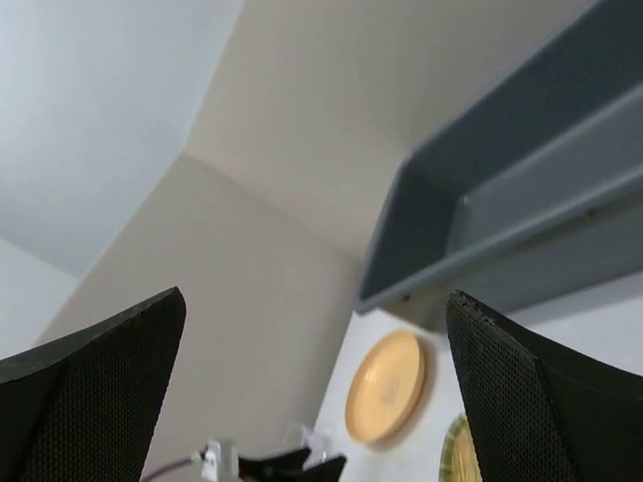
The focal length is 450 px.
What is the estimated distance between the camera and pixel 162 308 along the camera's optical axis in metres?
0.133

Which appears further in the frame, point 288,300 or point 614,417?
point 288,300

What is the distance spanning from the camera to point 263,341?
1007 millimetres

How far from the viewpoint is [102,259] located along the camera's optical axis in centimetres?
91.4

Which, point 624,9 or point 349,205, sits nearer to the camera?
point 624,9

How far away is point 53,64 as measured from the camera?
3.446 ft

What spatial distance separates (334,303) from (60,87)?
85.3cm

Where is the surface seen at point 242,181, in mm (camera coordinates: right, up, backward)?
(-193, 145, -1116)

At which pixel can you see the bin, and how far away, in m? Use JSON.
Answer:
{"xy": [596, 236], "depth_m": 0.431}

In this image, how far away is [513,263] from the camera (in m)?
0.496

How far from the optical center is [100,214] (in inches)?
58.35

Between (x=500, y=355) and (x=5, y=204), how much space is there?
194.2cm

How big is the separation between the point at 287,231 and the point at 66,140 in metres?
0.670

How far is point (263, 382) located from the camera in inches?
38.16

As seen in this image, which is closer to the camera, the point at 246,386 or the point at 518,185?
the point at 518,185

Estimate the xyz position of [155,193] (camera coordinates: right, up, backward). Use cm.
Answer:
(-37.5, 10.8, -102.5)

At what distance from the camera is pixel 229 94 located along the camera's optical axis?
3.005ft

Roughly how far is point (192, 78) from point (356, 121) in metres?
0.369
